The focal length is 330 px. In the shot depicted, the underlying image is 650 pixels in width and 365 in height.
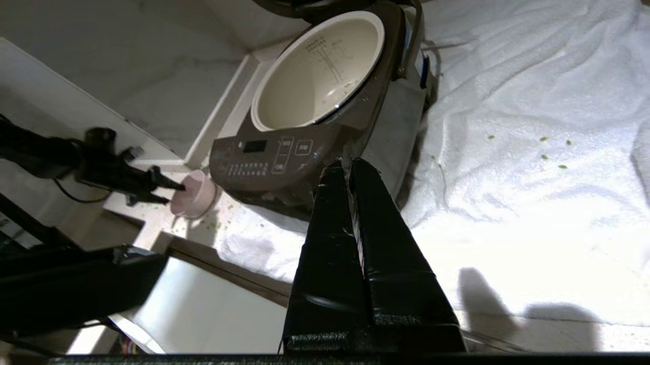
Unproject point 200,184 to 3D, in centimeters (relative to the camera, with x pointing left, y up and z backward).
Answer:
(31.2, 0.4, -82.1)

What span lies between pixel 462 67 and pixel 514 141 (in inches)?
6.81

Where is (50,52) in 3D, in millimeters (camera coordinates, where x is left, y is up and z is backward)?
(559, 272, -668)

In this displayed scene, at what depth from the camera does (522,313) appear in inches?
13.40

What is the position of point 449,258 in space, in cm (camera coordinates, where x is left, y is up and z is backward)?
(-15.2, -8.9, -40.5)

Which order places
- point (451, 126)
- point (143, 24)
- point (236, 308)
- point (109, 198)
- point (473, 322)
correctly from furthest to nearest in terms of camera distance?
point (109, 198)
point (143, 24)
point (451, 126)
point (473, 322)
point (236, 308)

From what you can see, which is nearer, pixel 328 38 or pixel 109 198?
pixel 328 38

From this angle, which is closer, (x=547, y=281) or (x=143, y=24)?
(x=547, y=281)

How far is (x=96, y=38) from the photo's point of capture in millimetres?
726

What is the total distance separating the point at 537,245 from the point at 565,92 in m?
0.216

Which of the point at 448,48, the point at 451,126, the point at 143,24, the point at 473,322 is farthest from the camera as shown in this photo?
the point at 143,24

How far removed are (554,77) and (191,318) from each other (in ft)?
1.722

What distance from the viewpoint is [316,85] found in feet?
2.012

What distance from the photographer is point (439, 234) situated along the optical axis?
425mm

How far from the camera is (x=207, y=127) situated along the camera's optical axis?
36.48 inches

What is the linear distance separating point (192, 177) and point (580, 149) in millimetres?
772

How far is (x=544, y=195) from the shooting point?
0.380m

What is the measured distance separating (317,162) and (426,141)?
0.233 m

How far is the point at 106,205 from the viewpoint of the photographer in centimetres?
116.7

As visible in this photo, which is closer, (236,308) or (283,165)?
(236,308)

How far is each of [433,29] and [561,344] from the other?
53.9 centimetres

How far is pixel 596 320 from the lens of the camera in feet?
0.999

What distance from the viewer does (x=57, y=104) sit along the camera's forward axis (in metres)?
0.867
